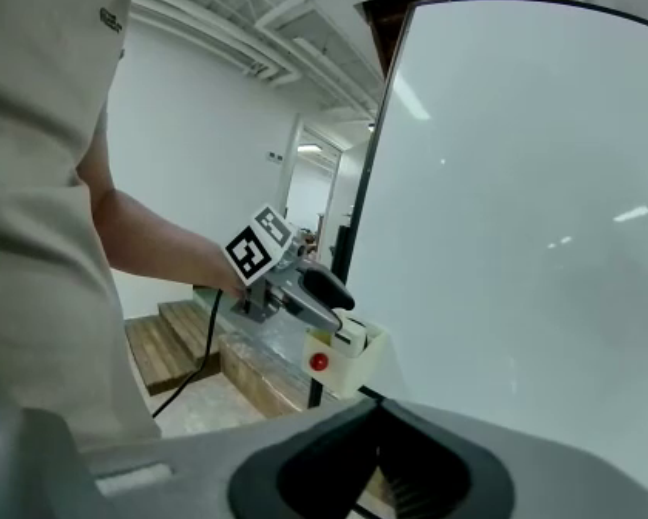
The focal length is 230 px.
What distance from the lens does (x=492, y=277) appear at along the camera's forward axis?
28.8cm

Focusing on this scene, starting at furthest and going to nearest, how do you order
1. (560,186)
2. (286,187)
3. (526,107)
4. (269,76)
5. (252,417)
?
1. (286,187)
2. (269,76)
3. (252,417)
4. (526,107)
5. (560,186)

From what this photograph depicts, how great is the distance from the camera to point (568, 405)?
18.6 centimetres

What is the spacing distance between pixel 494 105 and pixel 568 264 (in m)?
0.28

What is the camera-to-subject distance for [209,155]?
2103 mm

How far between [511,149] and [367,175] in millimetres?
257

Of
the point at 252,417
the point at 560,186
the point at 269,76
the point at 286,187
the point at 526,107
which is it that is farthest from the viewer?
the point at 286,187

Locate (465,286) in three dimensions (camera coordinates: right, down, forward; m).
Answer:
(0.217, 0.040, 0.315)

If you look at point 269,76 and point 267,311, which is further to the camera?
point 269,76

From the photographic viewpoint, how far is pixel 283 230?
0.34 metres

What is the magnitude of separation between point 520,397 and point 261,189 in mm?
2766

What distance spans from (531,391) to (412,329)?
0.22 metres

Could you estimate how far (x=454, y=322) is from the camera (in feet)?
1.06

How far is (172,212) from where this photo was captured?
1.99 meters

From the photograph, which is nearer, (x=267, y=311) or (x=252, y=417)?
(x=267, y=311)

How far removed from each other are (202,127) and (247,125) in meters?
0.47

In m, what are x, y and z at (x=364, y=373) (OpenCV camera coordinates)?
(0.066, 0.199, 0.375)

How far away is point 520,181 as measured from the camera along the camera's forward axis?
0.26 meters

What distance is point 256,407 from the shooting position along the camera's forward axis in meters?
1.28

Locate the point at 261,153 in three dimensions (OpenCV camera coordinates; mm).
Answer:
(-702, -1143, 2495)

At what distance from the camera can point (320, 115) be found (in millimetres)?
2897

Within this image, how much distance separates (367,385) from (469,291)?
0.28 meters

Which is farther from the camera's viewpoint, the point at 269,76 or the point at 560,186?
the point at 269,76
